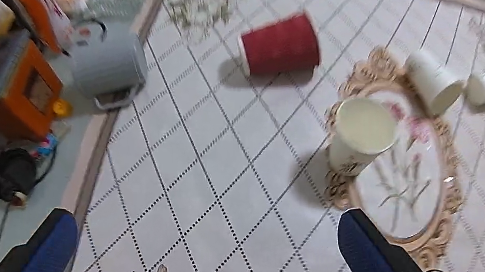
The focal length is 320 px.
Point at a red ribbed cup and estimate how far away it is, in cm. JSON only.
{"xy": [280, 52], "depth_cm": 42.3}
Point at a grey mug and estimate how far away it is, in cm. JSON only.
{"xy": [110, 67], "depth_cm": 43.5}
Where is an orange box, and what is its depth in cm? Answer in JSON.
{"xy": [22, 92], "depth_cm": 40.2}
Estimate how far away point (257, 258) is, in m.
0.339
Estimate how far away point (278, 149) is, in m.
0.409
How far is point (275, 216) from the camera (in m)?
0.363
